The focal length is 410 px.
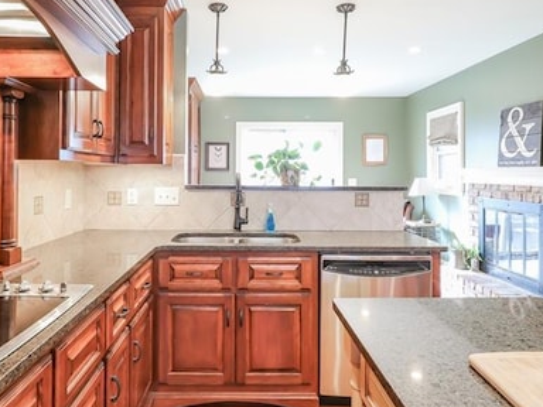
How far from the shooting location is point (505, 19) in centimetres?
326

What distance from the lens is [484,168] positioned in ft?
14.5

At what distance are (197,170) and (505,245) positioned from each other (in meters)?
3.95

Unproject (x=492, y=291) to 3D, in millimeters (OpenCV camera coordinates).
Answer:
(1995, 789, 3977)

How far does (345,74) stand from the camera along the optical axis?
2.74 meters

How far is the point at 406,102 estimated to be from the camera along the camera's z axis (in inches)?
256

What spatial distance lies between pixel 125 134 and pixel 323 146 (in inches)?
181

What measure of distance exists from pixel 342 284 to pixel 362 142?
181 inches

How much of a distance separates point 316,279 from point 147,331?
919 millimetres

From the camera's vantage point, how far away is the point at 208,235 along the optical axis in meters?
2.68

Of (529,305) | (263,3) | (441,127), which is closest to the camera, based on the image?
(529,305)

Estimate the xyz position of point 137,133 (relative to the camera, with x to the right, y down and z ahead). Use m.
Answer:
(-0.80, -0.42, 2.35)

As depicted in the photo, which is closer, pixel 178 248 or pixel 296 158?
pixel 178 248

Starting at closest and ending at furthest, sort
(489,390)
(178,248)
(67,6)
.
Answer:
(489,390) < (67,6) < (178,248)

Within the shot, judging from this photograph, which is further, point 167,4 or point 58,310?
point 167,4

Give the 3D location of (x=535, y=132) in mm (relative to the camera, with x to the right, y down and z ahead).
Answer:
(2259, -630, 3707)

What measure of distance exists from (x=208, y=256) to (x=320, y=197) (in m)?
1.01

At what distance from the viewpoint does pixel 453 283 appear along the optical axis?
457 cm

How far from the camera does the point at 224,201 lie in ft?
9.14

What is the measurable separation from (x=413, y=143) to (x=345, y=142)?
3.25 ft

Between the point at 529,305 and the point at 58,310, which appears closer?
the point at 58,310

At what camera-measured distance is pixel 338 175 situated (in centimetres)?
658

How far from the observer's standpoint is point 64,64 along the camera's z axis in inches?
52.8
